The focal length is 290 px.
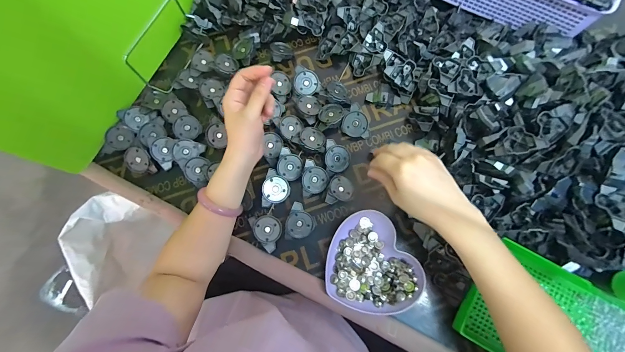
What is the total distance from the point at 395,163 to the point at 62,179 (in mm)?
1341

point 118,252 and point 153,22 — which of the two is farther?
point 118,252

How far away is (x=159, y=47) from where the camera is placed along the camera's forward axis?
20.31 inches

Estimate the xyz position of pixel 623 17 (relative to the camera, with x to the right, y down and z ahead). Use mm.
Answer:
(577, -295, 536)

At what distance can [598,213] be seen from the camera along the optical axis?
399 millimetres

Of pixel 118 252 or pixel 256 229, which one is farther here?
pixel 118 252

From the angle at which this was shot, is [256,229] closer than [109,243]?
Yes

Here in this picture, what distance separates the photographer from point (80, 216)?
55.5 centimetres

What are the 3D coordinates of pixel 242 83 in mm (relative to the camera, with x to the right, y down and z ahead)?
(-93, -123, 383)

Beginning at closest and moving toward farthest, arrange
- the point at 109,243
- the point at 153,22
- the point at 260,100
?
the point at 260,100 < the point at 153,22 < the point at 109,243

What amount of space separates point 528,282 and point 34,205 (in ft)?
5.115

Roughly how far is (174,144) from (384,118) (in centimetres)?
36.0

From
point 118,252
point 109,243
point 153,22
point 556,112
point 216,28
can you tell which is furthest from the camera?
point 118,252

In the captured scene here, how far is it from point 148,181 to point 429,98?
0.501 meters

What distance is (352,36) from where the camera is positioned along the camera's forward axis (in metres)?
0.532

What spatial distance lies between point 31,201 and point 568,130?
170.3 cm

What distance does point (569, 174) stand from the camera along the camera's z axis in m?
0.398

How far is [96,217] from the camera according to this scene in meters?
0.583

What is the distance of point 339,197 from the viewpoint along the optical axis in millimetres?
454

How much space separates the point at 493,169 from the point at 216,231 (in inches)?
16.14

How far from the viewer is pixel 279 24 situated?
20.90 inches

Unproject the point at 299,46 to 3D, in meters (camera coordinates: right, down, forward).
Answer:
(-0.025, -0.246, 0.547)

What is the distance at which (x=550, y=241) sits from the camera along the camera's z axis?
414mm
